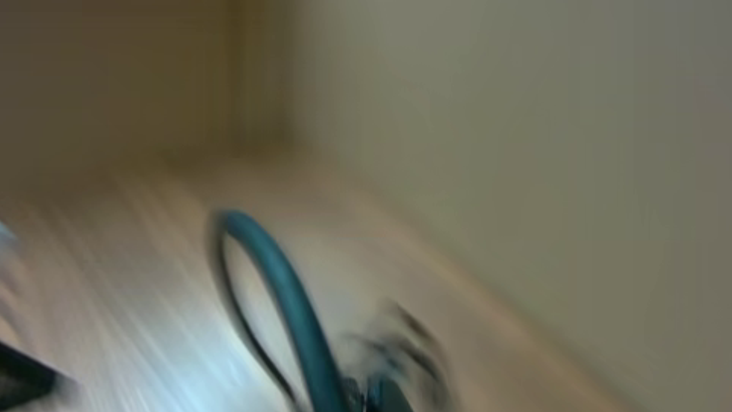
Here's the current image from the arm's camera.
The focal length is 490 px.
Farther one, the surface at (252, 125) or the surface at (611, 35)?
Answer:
Probably the surface at (252, 125).
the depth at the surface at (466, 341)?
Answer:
Its depth is about 0.715 metres.
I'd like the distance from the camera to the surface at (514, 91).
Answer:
Somewhere near 0.640 metres.
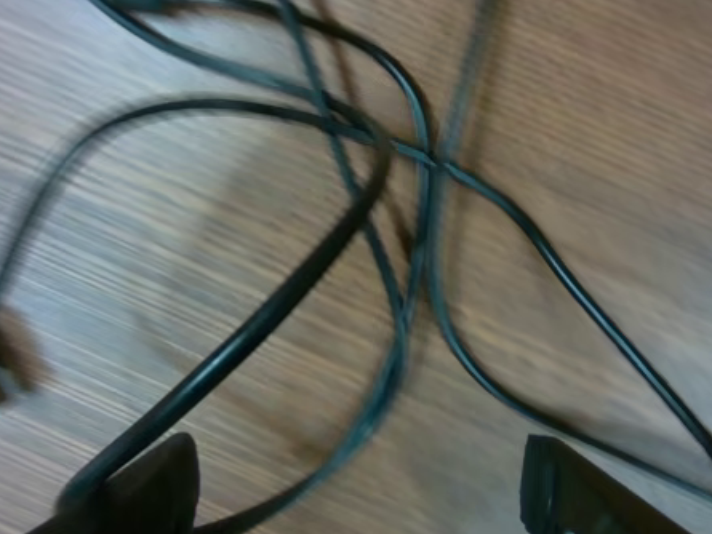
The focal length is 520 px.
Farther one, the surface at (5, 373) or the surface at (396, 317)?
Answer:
Probably the surface at (5, 373).
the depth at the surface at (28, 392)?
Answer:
Its depth is about 0.172 metres.
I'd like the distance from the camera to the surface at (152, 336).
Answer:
Somewhere near 0.161 metres.
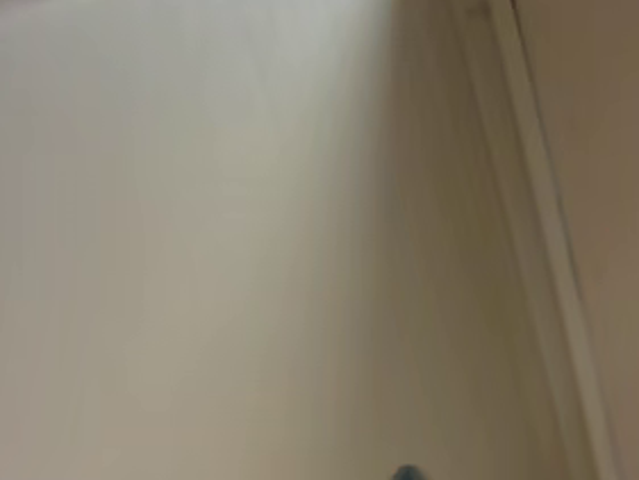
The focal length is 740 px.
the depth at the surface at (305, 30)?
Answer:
Its depth is about 0.519 metres.
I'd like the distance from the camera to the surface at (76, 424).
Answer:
Somewhere near 0.491 metres.
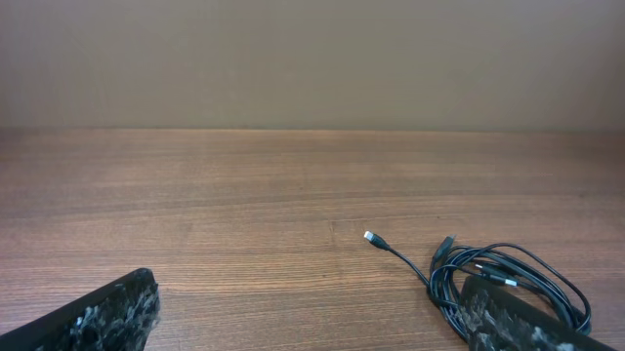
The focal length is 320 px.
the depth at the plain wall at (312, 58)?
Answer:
Its depth is about 0.562 metres.
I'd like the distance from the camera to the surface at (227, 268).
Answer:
Somewhere near 0.312 metres.
